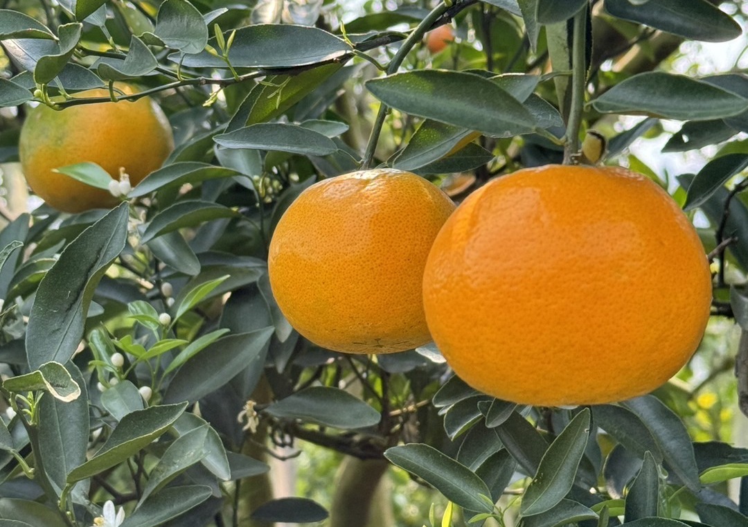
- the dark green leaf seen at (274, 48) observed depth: 0.44 m
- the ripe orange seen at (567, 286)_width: 0.08 m
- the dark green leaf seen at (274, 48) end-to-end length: 0.06 m
